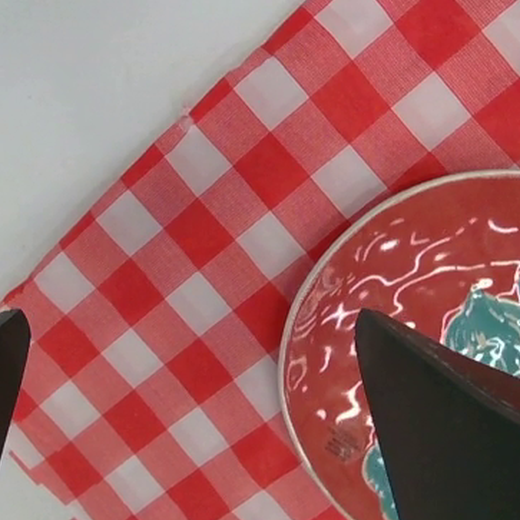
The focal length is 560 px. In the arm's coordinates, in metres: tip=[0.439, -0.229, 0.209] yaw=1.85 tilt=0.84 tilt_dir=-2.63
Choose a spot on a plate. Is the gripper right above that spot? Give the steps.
Plate: at (517, 267)
Going straight down, the gripper lands at: (272, 265)
Gap right in the image: about 0.129 m
Gap up in the image: about 0.003 m
Image right, in the arm's axes = (cos(yaw), sin(yaw)) = (cos(1.85), sin(1.85)) = (-0.276, 0.961)
Image up, in the arm's axes = (-sin(yaw), cos(yaw)) = (-0.961, -0.276)
Move = gap right * image right + gap up * image up = 0.129 * (-0.276, 0.961) + 0.003 * (-0.961, -0.276) = (-0.038, 0.123) m
New position = tip + move = (0.439, -0.229) + (-0.038, 0.123) = (0.401, -0.106) m
Length of the move = sqrt((-0.038)^2 + 0.123^2) = 0.129 m
Lined up (within 0.02 m)? 0.129 >= 0.02, so no
